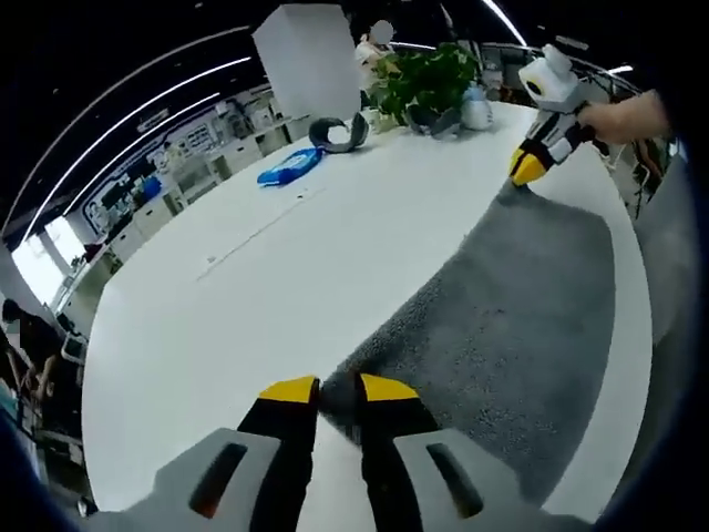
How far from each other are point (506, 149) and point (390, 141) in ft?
1.031

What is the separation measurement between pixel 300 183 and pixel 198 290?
314 millimetres

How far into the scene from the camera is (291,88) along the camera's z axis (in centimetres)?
260.1

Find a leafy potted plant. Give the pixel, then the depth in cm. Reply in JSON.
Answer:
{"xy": [427, 78], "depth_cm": 45.8}

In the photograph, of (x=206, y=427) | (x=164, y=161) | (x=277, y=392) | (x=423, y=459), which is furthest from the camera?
(x=164, y=161)

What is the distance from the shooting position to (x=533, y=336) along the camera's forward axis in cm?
12.5

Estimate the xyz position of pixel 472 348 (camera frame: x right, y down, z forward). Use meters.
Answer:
(0.085, 0.054, 0.137)

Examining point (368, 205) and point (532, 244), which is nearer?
point (532, 244)

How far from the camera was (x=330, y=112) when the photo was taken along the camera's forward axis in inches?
101.10

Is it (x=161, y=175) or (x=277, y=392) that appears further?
(x=161, y=175)

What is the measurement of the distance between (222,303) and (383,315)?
0.672 feet

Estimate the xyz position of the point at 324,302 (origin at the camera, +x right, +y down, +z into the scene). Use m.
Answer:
(-0.022, 0.032, 0.227)

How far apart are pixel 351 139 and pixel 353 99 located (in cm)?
258.4

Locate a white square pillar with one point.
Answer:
(308, 55)

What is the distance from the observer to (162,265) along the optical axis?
0.429 meters

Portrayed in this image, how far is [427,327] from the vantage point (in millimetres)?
156

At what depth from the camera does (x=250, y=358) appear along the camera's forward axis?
0.199 m

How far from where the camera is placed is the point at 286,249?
12.23 inches

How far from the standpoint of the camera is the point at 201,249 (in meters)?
0.405
